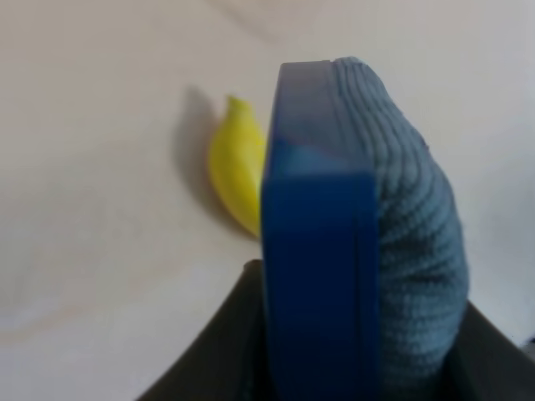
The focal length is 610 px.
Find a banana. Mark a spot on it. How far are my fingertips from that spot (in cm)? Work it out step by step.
Where the fingertips would meet: pixel (341, 304), depth ≈ 12.0 cm
Banana: pixel (236, 171), depth ≈ 29.3 cm
Ahead = object depth - fingertip depth = 29.3 - 12.0 = 17.3 cm
Right of the fingertips ≈ -4.5 cm
Down from the fingertips ≈ -2.3 cm
Straight-line distance = √(ahead² + right² + down²) = √(17.3² + (-4.5)² + (-2.3)²) = 18.0 cm
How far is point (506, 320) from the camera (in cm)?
46.4
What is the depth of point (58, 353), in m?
0.269
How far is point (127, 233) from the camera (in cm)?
28.4
